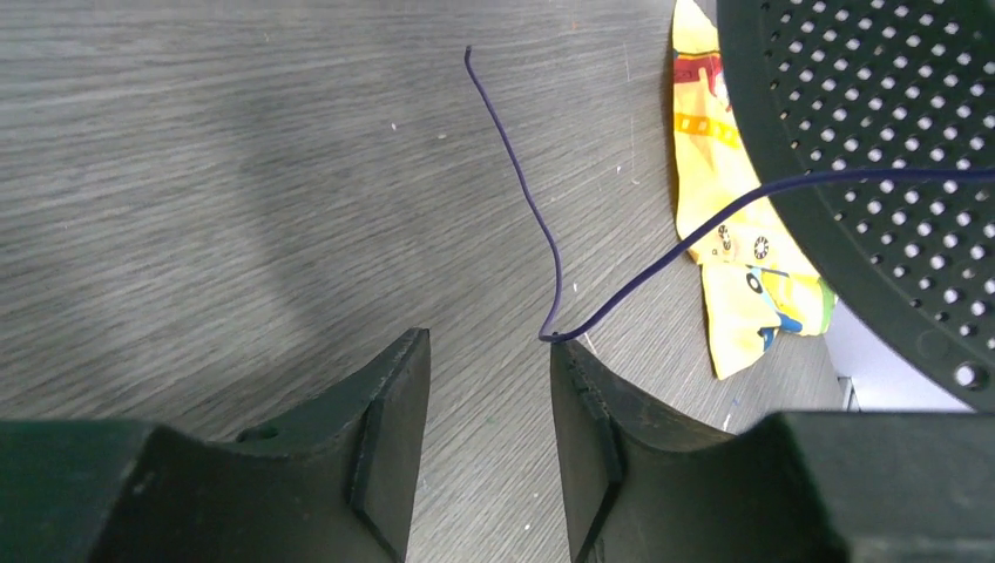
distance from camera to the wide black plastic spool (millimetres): 98
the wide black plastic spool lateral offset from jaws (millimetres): right: 74
